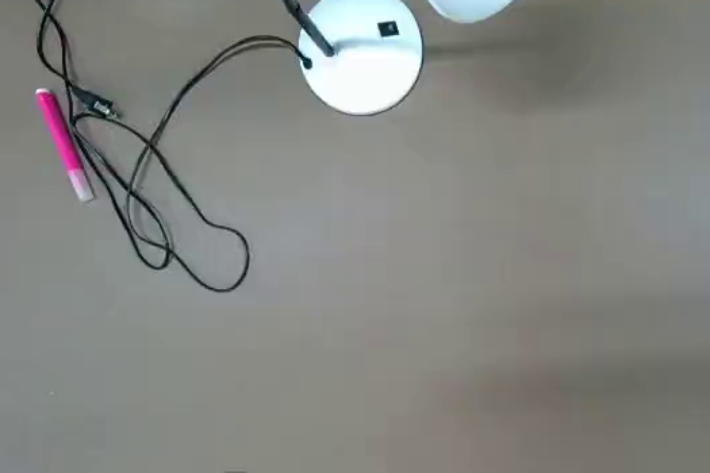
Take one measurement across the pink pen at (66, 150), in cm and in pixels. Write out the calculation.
True span ≈ 13.3 cm
Edge pixels: (43, 89), (86, 200)
Span in pixels = sqrt((86 - 43)^2 + (200 - 89)^2) = 119 px
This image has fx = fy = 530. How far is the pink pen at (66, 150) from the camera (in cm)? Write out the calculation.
Distance from the camera = focal length * true span / span in pixels = 530 * 13.3 / 119 = 59.2 cm
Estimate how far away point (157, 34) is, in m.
0.60
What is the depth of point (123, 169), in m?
0.62
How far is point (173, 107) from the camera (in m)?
0.61
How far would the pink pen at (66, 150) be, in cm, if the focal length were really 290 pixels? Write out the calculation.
Distance from the camera = focal length * true span / span in pixels = 290 * 13.3 / 119 = 32.4 cm
